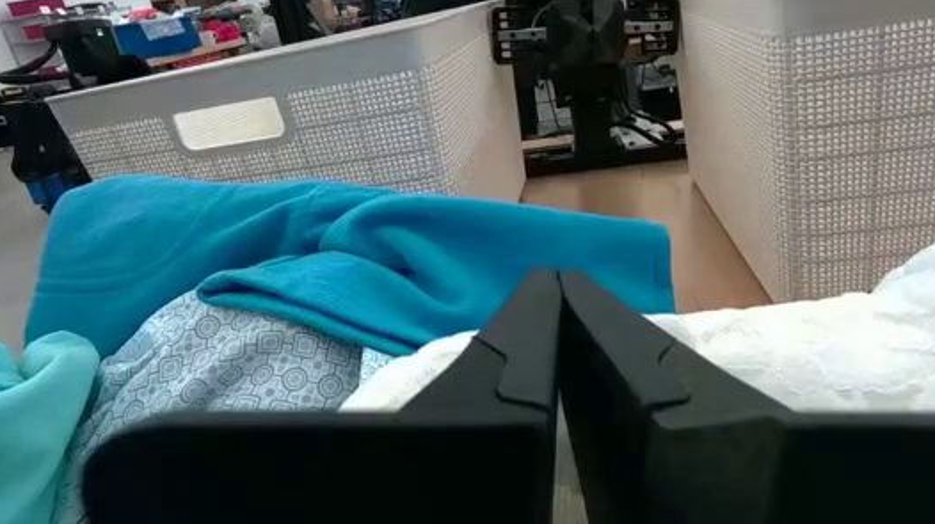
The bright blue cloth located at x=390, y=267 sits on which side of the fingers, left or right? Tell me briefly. Easy: left.
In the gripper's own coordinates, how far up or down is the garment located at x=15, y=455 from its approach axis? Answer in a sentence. For the arm to point straight at the garment located at x=15, y=455, its up/down shift in the tool frame is 0.062 m down.
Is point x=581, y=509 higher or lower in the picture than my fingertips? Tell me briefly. In the picture, point x=581, y=509 appears lower than the fingertips.
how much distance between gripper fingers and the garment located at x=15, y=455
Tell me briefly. Around 0.158 m, I'd say.
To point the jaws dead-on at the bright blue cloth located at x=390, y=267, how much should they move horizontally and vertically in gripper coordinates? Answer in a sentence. Move the gripper 0.054 m to the left and 0.042 m down.
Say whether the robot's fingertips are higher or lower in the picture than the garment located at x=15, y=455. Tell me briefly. In the picture, the robot's fingertips appear higher than the garment located at x=15, y=455.
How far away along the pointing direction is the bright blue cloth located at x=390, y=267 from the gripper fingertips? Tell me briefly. 0.100 m ahead.
